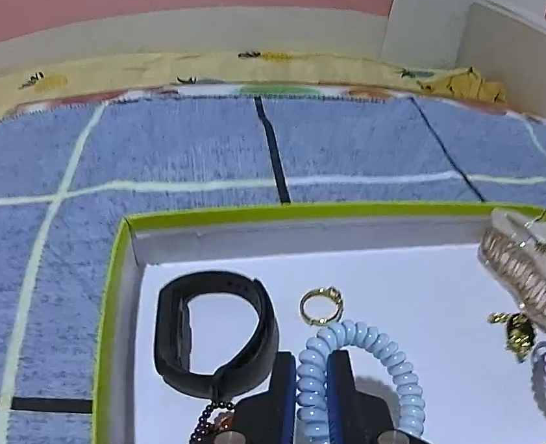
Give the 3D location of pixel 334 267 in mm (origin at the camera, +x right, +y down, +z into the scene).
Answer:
(34, 25, 220)

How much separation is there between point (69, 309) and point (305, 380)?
0.14m

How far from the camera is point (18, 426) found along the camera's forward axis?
5.28 inches

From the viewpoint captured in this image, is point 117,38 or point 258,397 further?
point 117,38

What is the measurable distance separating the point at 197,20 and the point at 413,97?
1.01 metres

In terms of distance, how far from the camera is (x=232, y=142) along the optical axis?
315 millimetres

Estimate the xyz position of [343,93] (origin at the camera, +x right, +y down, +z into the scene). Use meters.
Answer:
(0.075, -0.143, 0.421)

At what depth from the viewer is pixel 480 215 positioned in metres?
0.23

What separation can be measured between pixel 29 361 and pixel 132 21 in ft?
4.10

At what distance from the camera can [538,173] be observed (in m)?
0.34

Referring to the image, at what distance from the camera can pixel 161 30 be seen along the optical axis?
116.7 centimetres

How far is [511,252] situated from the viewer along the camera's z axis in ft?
0.68

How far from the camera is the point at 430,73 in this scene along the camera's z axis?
129.5 cm

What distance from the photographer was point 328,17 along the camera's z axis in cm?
120.8

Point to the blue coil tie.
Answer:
(381, 372)

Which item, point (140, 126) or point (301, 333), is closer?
point (301, 333)

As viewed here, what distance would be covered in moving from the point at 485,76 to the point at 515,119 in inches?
36.50

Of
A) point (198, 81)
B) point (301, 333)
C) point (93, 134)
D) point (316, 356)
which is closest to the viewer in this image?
point (316, 356)
